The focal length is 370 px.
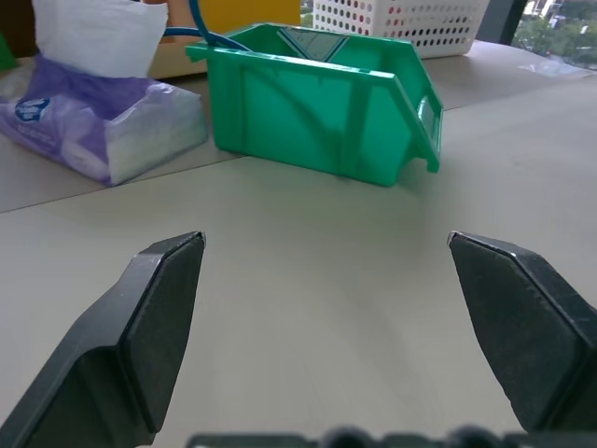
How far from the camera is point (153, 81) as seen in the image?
238mm

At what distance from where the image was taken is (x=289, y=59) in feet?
0.70

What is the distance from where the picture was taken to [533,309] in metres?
0.07

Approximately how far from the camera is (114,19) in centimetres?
21.2

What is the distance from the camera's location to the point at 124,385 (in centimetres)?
6.1

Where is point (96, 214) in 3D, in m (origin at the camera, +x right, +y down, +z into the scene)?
(-0.113, -0.006, 0.204)

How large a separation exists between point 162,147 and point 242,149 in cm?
5.4

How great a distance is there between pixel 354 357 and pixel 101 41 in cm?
22.9

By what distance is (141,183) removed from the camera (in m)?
0.23

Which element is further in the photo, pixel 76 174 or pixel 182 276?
pixel 76 174

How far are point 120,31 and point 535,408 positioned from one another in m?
0.26

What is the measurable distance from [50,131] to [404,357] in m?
0.24

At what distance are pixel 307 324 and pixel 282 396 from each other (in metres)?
0.03

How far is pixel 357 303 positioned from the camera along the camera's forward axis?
167mm

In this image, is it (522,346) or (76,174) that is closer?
(522,346)

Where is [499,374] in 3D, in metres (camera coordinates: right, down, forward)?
(0.044, 0.032, 0.079)

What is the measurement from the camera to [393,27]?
17.20 inches

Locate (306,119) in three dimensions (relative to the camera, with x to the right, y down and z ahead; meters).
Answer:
(0.005, -0.068, 0.233)

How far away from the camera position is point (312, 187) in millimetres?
245

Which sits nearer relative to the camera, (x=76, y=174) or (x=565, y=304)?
(x=565, y=304)

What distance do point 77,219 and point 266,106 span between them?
0.13 m
